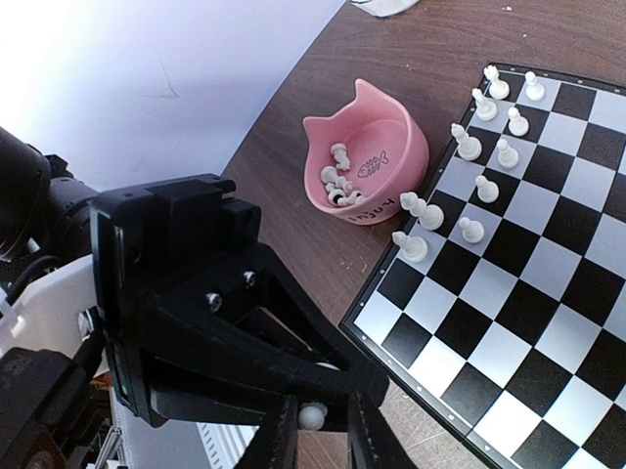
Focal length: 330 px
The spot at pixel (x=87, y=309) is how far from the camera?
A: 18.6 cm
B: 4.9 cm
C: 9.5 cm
C: 9.5 cm

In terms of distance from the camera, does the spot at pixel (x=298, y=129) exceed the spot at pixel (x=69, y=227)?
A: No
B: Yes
B: Yes

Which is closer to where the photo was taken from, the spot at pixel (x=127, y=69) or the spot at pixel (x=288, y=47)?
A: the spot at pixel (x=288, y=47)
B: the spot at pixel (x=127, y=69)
B: the spot at pixel (x=127, y=69)

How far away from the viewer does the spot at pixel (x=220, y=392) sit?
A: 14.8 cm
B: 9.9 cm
B: 9.9 cm

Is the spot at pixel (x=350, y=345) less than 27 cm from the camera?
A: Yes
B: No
A: Yes

